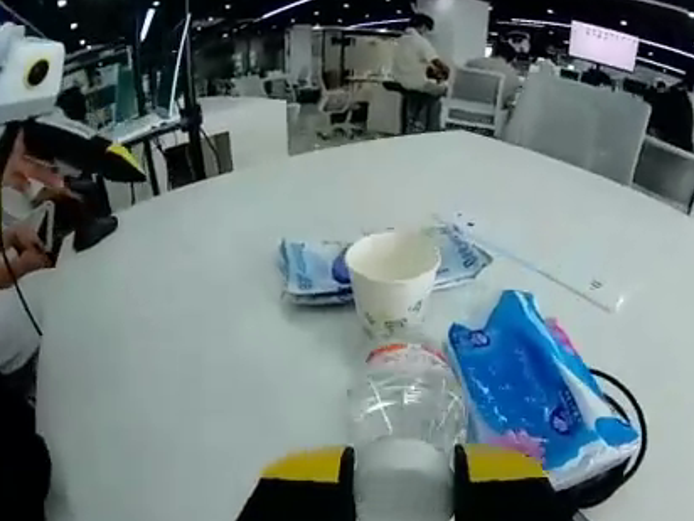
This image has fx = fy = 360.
Depth of the cup at (395, 263) from the viewer in cm?
=> 30.2 cm
How wide is the cup at (395, 263), for grasping purposes in cm?
=> 6.7 cm
Any idea how far the cup at (395, 263) is from the blue wet-wipe pack at (538, 403) in cm?
=> 16.4 cm
Guess how far the blue wet-wipe pack at (538, 403) is from the lens. (in cm)
=> 20.0 cm
